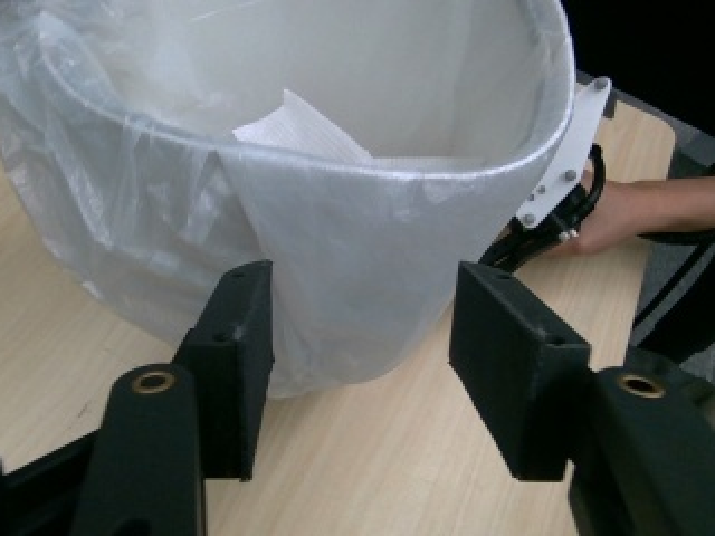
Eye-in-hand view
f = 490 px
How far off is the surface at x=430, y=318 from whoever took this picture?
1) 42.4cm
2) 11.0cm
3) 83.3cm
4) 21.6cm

4) 21.6cm

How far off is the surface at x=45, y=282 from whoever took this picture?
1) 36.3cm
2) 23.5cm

1) 36.3cm

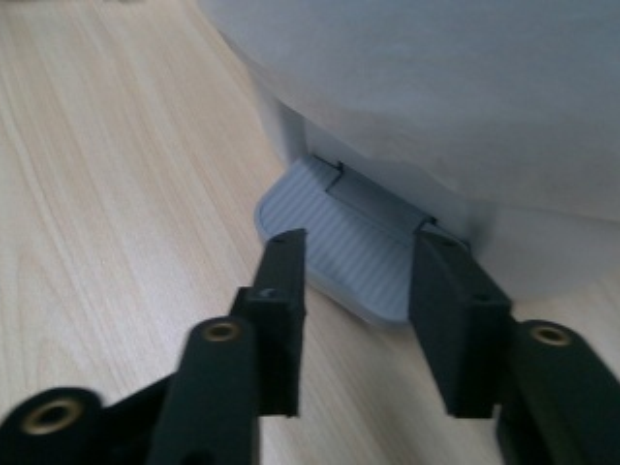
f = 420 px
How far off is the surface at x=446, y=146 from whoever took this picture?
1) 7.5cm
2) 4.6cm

1) 7.5cm

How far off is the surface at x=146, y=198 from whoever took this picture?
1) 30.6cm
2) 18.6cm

2) 18.6cm

